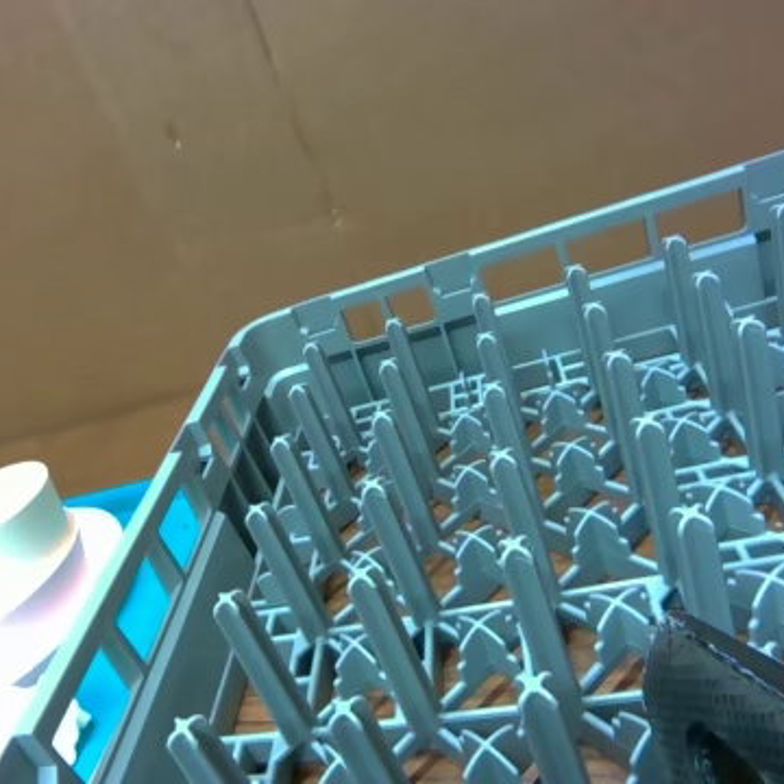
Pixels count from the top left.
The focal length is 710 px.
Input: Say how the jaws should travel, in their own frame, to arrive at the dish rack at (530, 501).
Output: Right: 9.5 cm / down: 9.8 cm / forward: 18.4 cm.
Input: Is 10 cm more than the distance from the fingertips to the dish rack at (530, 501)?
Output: No.
